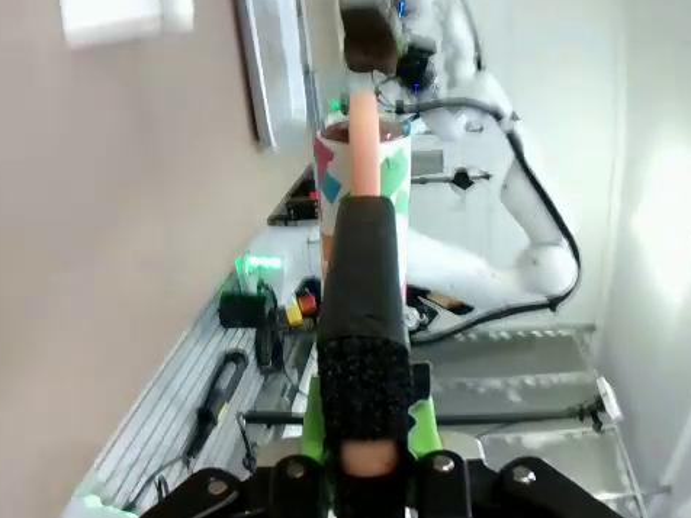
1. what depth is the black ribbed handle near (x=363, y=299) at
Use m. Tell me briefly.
Depth: 0.11 metres.
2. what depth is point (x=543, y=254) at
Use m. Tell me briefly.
Depth: 1.04 metres.
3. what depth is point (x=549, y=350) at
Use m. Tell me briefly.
Depth: 4.17 metres.
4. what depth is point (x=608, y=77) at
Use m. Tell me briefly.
Depth: 3.35 metres.
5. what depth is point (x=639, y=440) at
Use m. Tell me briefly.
Depth: 3.11 metres.
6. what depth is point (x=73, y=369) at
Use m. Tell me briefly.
Depth: 0.37 metres.
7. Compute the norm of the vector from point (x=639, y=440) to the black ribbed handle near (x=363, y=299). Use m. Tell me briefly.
About 3.83 metres.
